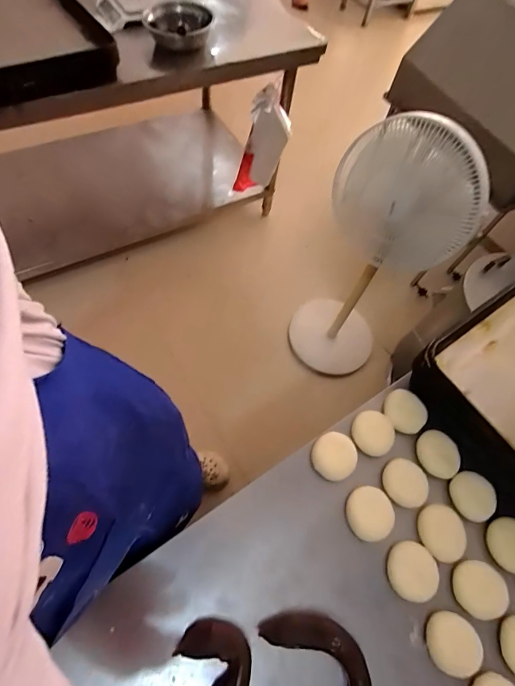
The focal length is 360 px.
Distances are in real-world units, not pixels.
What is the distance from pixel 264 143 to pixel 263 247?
633 millimetres

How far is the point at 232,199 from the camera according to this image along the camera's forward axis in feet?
5.086

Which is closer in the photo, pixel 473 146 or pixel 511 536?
pixel 511 536

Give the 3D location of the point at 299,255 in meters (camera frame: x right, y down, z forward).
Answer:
(0.217, -0.456, 1.850)

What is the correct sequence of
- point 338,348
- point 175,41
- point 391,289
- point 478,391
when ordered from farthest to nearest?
point 391,289 > point 338,348 > point 175,41 > point 478,391

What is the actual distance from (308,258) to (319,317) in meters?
0.476

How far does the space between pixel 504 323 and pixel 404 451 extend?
0.296 m

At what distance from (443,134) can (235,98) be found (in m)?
0.856

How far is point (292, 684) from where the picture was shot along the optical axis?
391 mm

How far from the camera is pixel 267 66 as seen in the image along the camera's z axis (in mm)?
1081

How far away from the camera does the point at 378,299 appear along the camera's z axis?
1.772 metres

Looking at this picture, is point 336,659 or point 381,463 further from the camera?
point 381,463

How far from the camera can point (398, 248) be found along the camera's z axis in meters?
1.004

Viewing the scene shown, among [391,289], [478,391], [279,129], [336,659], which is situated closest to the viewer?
[336,659]

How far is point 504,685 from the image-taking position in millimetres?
402

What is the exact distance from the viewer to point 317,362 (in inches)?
56.14

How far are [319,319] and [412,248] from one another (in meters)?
0.563

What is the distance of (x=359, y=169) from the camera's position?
2.880 feet

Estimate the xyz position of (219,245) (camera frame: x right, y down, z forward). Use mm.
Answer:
(-205, -524, 1913)

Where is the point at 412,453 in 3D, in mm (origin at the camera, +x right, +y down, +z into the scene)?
(232, 166, 535)

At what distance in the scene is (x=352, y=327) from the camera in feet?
4.578

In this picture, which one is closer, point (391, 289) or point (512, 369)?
point (512, 369)

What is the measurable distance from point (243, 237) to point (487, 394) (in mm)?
1542
